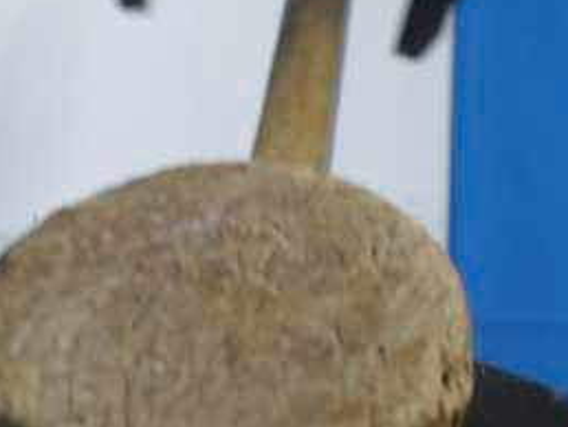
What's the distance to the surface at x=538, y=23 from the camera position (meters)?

Approximately 0.485m

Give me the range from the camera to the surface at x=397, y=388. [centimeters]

Approximately 10.5cm

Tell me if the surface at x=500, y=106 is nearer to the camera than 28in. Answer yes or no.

Yes

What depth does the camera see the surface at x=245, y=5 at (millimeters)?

Approximately 473mm

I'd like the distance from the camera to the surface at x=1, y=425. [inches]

Approximately 4.1in

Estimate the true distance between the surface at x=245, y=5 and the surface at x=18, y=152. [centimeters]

Approximately 10.0cm

